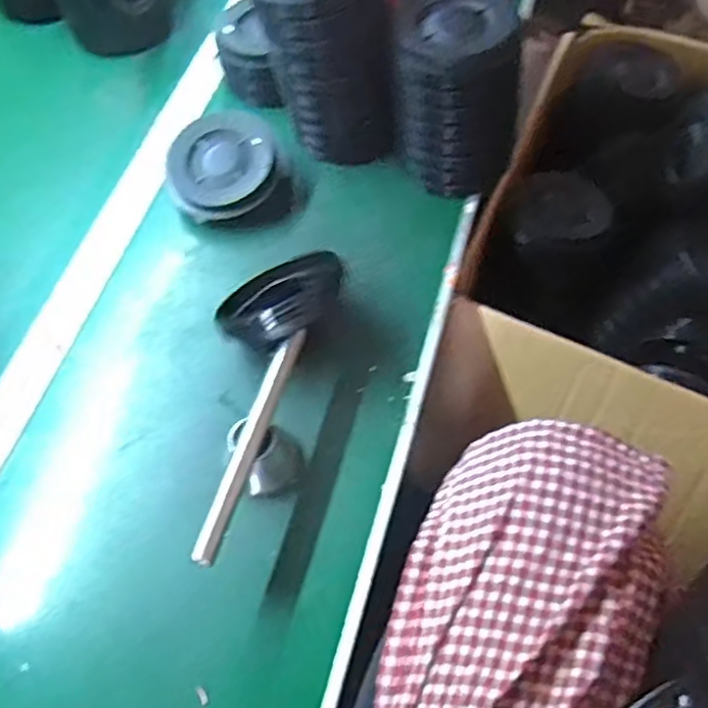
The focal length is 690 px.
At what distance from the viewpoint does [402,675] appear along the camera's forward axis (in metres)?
0.438

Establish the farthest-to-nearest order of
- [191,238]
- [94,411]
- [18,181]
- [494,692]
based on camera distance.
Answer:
[18,181], [191,238], [94,411], [494,692]

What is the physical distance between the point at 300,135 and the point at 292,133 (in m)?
0.015

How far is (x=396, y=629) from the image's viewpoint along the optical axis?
0.457m

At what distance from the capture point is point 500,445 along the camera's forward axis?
0.511m

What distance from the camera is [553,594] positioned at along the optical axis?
0.426 meters

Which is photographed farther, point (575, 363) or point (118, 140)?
point (118, 140)

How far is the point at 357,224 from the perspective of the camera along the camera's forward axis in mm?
714

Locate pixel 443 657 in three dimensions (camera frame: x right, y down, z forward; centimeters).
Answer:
(5.6, 18.7, 42.9)

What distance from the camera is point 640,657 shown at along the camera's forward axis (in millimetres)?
428

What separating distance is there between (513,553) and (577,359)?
0.274 metres

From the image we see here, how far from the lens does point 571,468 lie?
472mm

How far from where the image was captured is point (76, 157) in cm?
80.8

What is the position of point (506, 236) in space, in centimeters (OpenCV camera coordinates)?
(16.6, -12.8, 74.5)

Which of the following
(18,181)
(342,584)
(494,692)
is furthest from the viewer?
(18,181)

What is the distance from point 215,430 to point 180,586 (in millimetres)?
132

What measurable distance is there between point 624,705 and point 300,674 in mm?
233

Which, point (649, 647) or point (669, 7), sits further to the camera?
point (669, 7)

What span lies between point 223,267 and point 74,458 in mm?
226

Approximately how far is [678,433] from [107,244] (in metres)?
0.600

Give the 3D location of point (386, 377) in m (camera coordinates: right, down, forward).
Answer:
(0.030, 0.021, 0.620)

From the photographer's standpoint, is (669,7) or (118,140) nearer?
(118,140)

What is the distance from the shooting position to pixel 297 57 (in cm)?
66.4
